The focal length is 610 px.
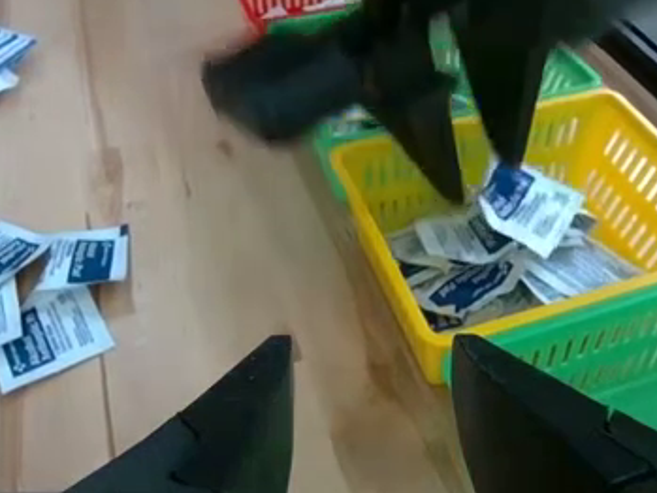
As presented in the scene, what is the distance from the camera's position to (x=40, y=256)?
1.005 feet

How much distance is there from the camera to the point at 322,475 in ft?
0.781

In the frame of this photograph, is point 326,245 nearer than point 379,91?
No

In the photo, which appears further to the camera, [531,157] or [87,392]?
[531,157]

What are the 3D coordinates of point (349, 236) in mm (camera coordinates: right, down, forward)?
(11, -5, 322)

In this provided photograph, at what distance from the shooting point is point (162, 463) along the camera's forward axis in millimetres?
63

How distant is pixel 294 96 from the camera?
0.597 ft

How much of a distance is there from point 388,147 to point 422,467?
0.141m

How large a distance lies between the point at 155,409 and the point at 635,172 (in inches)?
9.85

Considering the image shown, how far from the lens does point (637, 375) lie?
10.36 inches

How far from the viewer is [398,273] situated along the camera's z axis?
23.5 centimetres

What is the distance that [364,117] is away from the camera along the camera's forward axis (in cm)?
35.5

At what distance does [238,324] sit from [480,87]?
150 mm

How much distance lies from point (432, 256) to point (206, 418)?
20.9 centimetres

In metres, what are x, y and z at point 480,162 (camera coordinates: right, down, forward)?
(0.075, -0.041, 0.304)

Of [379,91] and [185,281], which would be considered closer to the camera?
[379,91]

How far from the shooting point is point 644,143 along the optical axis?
29.2 centimetres

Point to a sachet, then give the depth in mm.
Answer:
(535, 211), 274 mm
